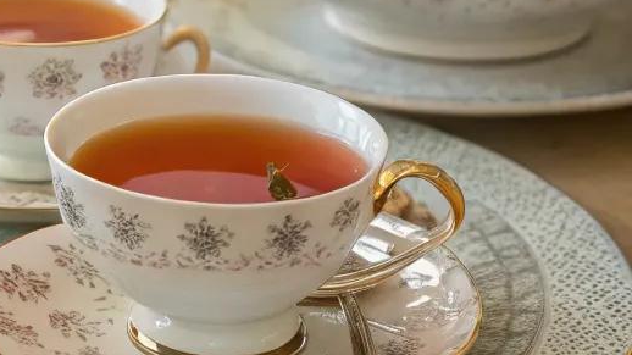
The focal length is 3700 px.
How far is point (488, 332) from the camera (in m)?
1.08
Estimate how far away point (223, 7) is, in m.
1.29
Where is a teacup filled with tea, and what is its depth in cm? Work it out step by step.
Position in the image: (222, 206)
Edges: (57, 199), (463, 210)
Size in the image = sqrt((463 - 57)**2 + (210 - 199)**2) = 406 px
True size ~ 11.7 cm
Depth = focal length * true size / size in the image = 3700 * 11.7 / 406 = 106.6 cm
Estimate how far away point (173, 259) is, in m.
1.04
